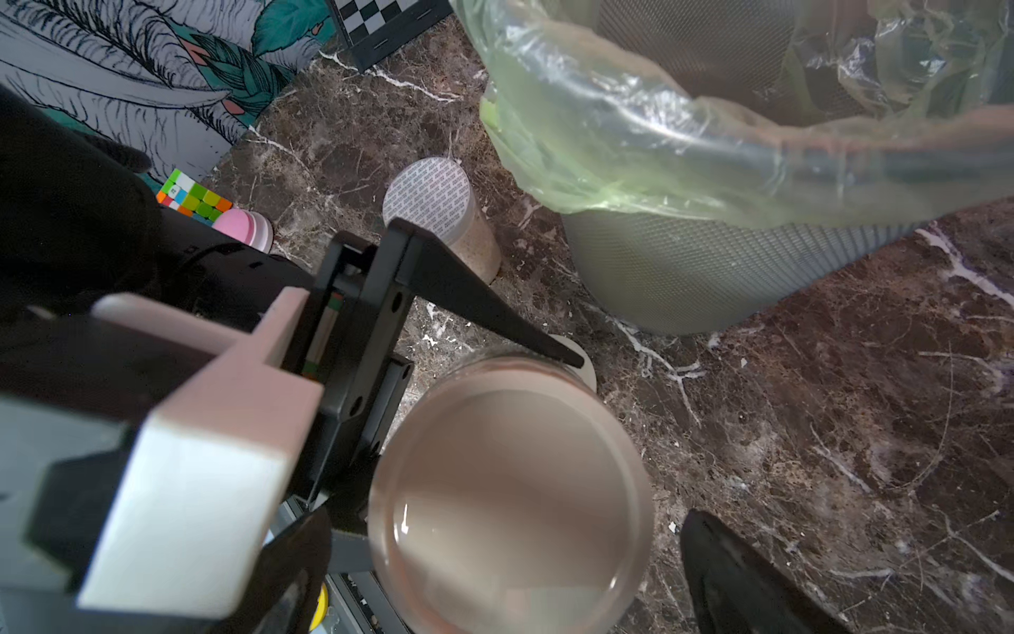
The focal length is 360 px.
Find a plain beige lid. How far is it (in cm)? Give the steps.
Position in the image: (511, 494)
Edges: (372, 484), (649, 484)
Span in the image = 649 - 372 = 277 px
True span ≈ 7.9 cm
Depth = focal length · true span / span in the image = 360 · 7.9 / 277 = 10.3 cm
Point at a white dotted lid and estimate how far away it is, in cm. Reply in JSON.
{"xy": [431, 199], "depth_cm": 31.2}
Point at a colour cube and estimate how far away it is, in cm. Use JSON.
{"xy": [191, 199], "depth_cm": 49.7}
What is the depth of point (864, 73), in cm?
23.2
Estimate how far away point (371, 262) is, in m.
0.132
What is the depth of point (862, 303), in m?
0.325
